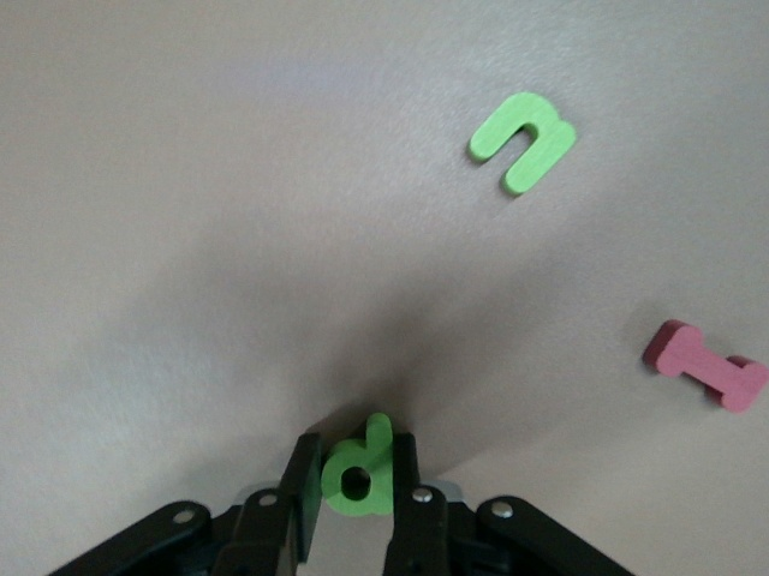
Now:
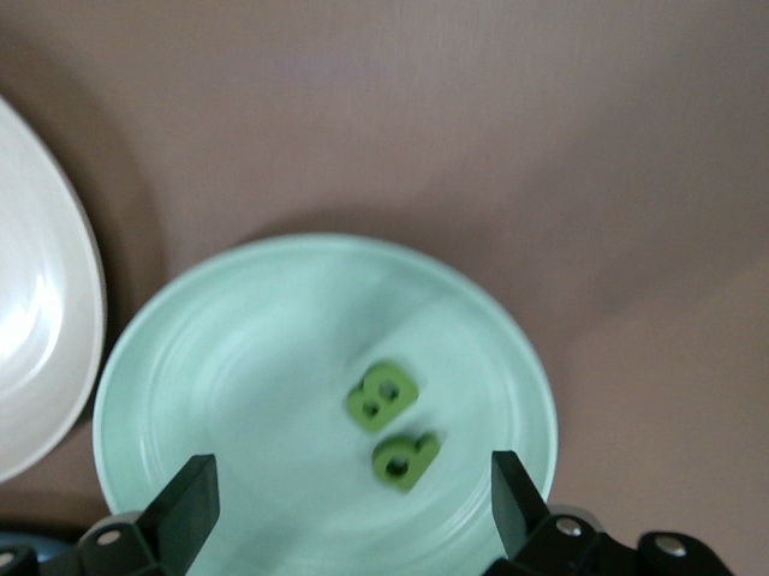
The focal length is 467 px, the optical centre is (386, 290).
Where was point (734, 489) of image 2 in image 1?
out of view
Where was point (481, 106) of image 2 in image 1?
out of view
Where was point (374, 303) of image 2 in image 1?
out of view
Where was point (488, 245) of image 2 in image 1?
out of view
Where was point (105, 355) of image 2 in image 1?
out of view
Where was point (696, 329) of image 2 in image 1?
out of view
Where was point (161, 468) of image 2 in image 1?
out of view
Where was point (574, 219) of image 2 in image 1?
out of view
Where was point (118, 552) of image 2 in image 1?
on the gripper
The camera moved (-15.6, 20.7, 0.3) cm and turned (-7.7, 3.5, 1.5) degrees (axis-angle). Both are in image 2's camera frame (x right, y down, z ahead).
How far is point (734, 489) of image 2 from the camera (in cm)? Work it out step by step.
Match in image 1: out of view, so can't triangulate
Depth by eye ≈ 24.1 cm
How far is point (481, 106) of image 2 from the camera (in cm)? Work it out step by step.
Match in image 1: out of view, so can't triangulate
Depth by eye ≈ 18.7 cm
